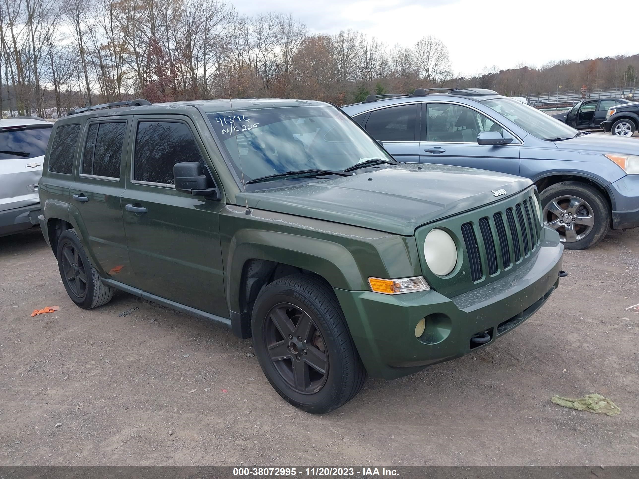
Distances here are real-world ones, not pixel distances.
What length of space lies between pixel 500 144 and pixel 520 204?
320 cm

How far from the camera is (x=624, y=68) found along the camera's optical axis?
72250mm

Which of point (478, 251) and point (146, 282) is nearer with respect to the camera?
point (478, 251)

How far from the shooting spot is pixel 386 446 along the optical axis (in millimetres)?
2879

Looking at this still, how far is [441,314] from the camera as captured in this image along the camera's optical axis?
2.66 meters

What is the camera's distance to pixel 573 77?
7281cm

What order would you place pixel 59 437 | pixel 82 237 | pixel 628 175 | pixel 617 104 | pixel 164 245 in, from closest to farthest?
pixel 59 437 → pixel 164 245 → pixel 82 237 → pixel 628 175 → pixel 617 104

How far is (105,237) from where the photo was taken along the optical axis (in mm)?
4520

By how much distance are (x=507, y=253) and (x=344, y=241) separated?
1045mm

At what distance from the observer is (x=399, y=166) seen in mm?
4074

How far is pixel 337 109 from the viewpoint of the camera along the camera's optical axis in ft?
15.2

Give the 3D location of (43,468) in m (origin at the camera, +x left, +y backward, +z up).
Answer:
(1.53, -2.88, -1.27)

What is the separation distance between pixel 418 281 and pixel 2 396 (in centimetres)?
310

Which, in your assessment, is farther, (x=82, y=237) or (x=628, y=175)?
(x=628, y=175)

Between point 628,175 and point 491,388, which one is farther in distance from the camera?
point 628,175

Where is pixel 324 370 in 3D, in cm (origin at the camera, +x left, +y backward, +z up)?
(-3, -302, -76)

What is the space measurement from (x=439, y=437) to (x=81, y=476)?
1.96m

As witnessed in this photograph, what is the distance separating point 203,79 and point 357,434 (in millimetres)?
23803

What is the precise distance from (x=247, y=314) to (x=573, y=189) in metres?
4.41

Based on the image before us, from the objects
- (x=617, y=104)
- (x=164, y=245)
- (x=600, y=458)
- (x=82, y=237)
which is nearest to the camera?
(x=600, y=458)

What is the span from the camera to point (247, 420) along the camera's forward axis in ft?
10.5

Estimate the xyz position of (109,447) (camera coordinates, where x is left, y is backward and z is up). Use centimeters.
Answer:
(122, -303, -121)

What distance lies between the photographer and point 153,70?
28.3m
